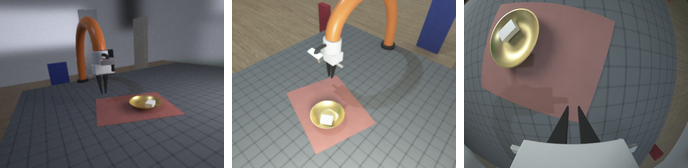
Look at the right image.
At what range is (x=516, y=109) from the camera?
207mm

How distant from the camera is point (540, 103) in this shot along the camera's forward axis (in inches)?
8.08

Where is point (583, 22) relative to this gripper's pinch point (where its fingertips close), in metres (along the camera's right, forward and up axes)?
(0.021, 0.008, 0.177)

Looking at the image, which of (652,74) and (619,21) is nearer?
(619,21)

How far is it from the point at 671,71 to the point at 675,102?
1.977 metres

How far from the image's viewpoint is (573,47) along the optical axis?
18.3 cm

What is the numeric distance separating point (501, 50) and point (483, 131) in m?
0.368

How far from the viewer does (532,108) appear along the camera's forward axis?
0.207 m

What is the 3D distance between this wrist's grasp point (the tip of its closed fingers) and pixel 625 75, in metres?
0.145

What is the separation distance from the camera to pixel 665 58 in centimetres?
19.8

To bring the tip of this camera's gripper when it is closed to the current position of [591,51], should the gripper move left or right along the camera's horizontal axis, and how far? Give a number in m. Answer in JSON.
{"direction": "right", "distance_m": 0.037}

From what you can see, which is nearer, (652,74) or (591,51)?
(591,51)

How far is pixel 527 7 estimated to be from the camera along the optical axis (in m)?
0.153

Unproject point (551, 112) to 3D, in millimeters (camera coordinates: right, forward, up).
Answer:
(-58, 211, -67)

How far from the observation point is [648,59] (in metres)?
0.197

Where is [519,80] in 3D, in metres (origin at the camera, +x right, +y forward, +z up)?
(-0.134, 0.191, 0.007)

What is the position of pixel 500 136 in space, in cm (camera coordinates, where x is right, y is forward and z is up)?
(-28.4, 22.8, -19.5)

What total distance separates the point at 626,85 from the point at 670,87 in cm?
23.2

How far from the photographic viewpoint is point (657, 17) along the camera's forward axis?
0.550 ft

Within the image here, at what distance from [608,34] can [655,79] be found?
0.642ft

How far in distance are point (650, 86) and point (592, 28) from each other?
0.228 metres

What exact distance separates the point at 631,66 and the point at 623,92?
68 mm

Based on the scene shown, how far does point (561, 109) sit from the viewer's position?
21.1cm
